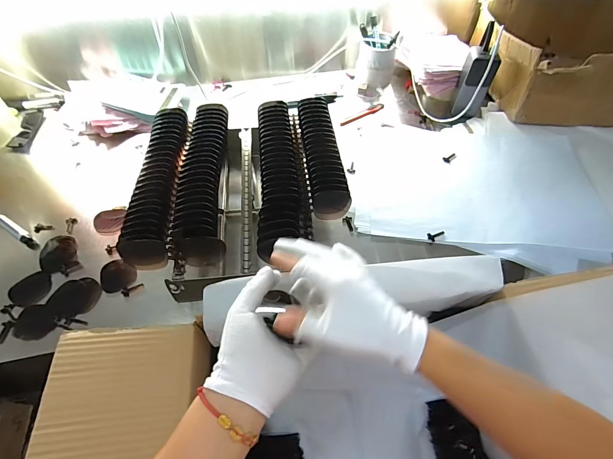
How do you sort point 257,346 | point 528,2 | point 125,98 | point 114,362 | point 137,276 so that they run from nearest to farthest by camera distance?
point 257,346 < point 114,362 < point 137,276 < point 125,98 < point 528,2

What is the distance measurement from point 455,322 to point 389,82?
63.0 centimetres

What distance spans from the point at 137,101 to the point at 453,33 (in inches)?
31.26

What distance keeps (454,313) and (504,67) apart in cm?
53.8

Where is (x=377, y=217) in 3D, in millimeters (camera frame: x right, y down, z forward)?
(119, -20, 552)

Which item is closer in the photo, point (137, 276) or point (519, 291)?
point (519, 291)

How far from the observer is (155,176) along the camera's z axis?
1.562ft

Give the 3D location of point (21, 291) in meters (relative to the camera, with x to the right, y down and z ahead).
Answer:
(-0.409, 0.089, 0.474)

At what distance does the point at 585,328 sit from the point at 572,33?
85.8cm

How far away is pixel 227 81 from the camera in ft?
2.637

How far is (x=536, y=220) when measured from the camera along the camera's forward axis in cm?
54.6

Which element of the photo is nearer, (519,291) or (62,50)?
(519,291)

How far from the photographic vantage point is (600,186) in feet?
2.055

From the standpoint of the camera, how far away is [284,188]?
46.0cm

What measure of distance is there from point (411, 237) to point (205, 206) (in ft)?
1.055

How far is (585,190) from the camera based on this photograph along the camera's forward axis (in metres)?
0.572

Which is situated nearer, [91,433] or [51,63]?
[91,433]

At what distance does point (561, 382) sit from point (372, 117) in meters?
0.568

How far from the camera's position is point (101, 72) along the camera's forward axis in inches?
30.43

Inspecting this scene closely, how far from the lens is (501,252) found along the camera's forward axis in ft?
1.671

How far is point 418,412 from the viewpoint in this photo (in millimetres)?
446

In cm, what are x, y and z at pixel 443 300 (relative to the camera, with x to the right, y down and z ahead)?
(18.2, 9.4, 43.9)

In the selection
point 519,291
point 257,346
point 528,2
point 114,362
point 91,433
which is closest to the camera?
point 257,346
